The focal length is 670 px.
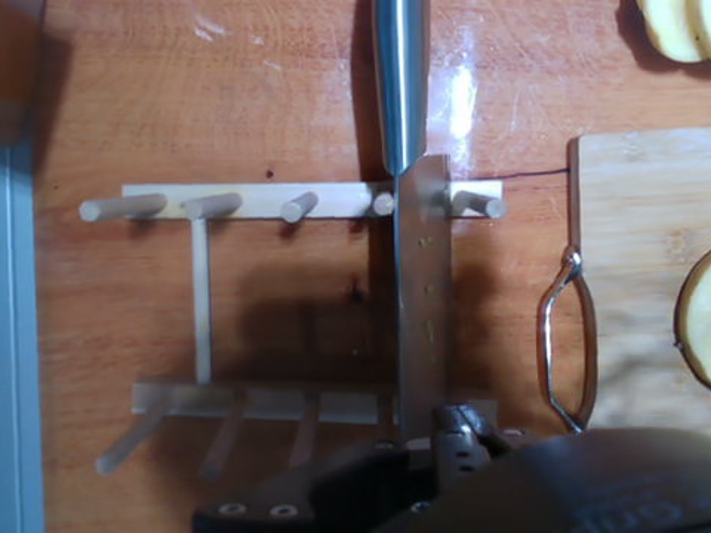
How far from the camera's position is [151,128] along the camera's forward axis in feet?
1.266

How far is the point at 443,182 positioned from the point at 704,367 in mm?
170

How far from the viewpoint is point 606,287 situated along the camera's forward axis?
0.373 m

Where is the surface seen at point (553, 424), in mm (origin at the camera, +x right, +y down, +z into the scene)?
(117, 93, 398)

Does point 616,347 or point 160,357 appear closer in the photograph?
point 616,347

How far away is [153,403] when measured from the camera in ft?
1.260

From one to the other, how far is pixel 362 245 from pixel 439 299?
0.202ft

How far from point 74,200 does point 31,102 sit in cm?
6.0

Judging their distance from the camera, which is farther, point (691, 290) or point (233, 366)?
point (233, 366)

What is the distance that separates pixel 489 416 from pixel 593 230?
0.119 m

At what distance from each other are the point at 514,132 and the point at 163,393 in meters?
0.250

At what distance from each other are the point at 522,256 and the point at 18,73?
29.7 cm

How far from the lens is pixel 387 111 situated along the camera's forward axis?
28.8 centimetres

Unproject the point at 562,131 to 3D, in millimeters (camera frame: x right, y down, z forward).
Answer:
(116, -76, 380)

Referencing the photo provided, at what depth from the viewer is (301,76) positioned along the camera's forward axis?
380mm

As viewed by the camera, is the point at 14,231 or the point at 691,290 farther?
the point at 14,231

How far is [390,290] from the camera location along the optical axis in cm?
39.3

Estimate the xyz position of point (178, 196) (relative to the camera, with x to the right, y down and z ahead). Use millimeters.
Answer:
(-99, -39, 372)

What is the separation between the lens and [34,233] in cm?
39.5

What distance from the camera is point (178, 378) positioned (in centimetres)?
39.7

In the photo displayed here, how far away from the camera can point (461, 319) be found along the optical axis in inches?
15.50
